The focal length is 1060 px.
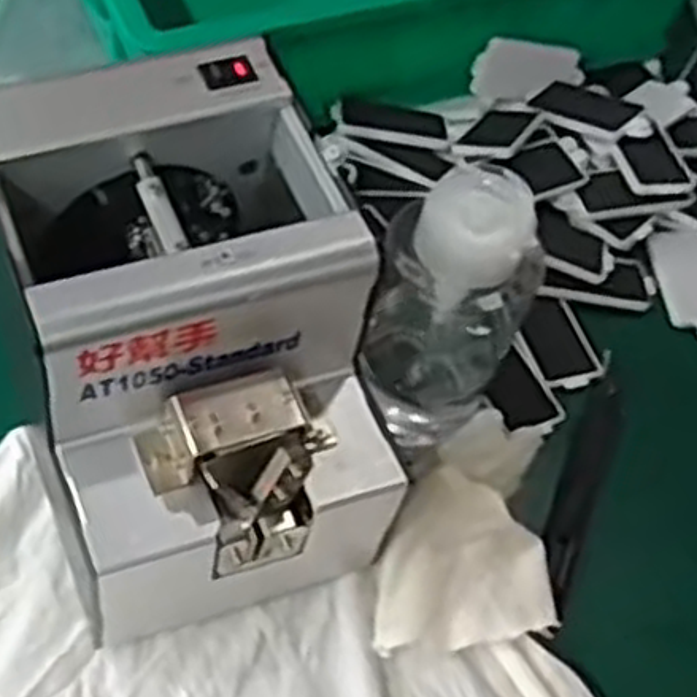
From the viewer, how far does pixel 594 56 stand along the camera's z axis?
0.66 metres

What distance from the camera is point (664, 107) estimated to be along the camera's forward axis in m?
0.65

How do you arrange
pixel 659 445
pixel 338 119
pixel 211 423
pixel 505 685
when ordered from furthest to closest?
1. pixel 338 119
2. pixel 659 445
3. pixel 505 685
4. pixel 211 423

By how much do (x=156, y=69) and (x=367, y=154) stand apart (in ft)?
0.56

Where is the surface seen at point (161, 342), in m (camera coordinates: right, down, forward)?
(-0.064, -0.002, 0.361)

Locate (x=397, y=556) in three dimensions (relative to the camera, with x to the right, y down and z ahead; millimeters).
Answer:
(20, 87, 446)

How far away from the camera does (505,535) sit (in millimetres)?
443

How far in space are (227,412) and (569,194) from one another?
0.28 meters

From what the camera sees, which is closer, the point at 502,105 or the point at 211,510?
the point at 211,510

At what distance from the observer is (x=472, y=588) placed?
17.64 inches

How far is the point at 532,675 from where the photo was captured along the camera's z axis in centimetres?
44.0

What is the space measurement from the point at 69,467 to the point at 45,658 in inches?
3.56

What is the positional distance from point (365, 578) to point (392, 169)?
215 millimetres

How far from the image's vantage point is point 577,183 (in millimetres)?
587

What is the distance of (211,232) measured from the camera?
1.543 feet

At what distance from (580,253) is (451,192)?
0.18 m

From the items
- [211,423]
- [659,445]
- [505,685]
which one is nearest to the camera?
[211,423]

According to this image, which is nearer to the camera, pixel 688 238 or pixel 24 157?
pixel 24 157

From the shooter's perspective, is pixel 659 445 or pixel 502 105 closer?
pixel 659 445

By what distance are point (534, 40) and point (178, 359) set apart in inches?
13.62

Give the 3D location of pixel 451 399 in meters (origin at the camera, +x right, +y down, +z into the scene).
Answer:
(0.047, 0.025, 0.513)

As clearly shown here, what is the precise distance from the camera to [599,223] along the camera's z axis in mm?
580

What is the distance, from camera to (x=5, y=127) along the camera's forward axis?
1.261ft
